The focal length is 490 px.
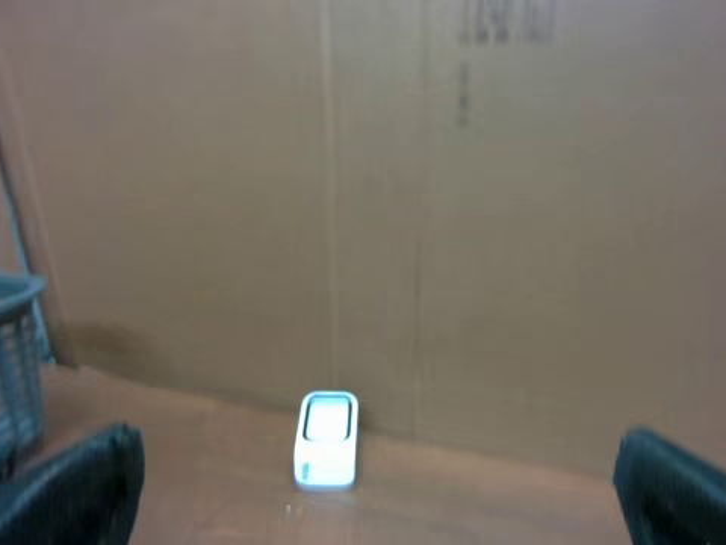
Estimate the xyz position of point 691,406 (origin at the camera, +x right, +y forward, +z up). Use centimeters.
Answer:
(44.2, 63.6, -18.0)

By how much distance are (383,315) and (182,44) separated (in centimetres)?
51.6

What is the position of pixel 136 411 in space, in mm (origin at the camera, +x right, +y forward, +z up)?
(-424, 938, -261)

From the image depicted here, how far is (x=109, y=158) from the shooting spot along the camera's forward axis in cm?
88.1

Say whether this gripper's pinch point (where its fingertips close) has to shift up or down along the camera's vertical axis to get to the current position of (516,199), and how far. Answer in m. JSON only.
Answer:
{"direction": "up", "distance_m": 0.131}

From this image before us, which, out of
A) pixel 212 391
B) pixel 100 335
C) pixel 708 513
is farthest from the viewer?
pixel 100 335

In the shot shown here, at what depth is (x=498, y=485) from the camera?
724 mm

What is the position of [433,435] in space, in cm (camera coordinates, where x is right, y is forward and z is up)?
(11.8, 80.9, -26.9)

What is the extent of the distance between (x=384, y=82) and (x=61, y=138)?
0.636m

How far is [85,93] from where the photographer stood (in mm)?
856

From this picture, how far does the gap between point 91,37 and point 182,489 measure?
0.734 metres

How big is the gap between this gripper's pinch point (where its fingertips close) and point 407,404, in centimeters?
74.1

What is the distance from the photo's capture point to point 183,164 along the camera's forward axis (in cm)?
82.3

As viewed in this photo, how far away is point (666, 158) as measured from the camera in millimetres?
554

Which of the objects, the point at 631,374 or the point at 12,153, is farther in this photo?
the point at 12,153

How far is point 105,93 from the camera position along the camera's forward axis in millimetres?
839

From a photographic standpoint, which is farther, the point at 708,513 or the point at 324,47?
the point at 324,47

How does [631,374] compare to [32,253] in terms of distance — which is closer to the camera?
[631,374]

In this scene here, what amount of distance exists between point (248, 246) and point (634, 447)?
0.782 m

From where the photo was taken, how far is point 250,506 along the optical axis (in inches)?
27.78

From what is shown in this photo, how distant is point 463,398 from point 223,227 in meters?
0.484

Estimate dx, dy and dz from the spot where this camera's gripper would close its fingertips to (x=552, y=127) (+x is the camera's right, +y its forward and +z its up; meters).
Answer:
(0.230, 0.495, 0.212)

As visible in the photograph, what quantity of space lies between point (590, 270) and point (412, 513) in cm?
41.3

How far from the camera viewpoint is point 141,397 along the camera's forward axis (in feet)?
3.221

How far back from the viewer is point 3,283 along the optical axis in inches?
32.20

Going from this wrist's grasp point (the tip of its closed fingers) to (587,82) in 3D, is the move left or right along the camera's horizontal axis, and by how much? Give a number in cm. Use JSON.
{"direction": "right", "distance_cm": 26.0}

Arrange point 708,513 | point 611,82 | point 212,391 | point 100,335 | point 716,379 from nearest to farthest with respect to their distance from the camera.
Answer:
point 708,513
point 611,82
point 716,379
point 212,391
point 100,335
